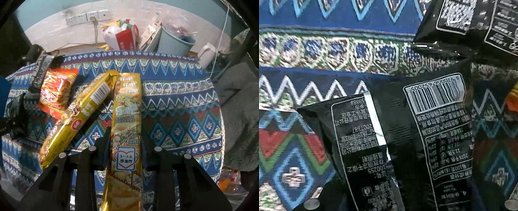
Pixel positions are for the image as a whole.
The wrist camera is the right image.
Not the pixel distance, the real one: how far is the surface at (272, 32) from the surface at (498, 110) in m? Return JSON.
Answer:
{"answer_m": 0.180}
If you measured straight from the black snack bag @ (408, 167) to the surface at (426, 4) with a ruler, what would you get in m? Return JSON.
Answer:
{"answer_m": 0.125}
As seen in the photo, which lies farther from the camera: the surface at (300, 191) or the black snack bag @ (408, 167)? Return JSON.
Answer:
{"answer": "surface at (300, 191)"}
camera to the surface at (426, 4) distance pls
Use m. Return JSON.
Answer:
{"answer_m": 0.159}
Can you tell me whether the surface at (418, 12) or the surface at (267, 126) is closer to the camera? Return JSON.
Answer:
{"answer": "surface at (267, 126)"}
Measure the surface at (267, 126) to the surface at (300, 191), straight line. Use m. Return JSON.
Answer:
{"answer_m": 0.048}
Please determine how far apart the surface at (508, 49) and the surface at (418, 12) are. Use m. Return JSON.
Answer:
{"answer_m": 0.072}
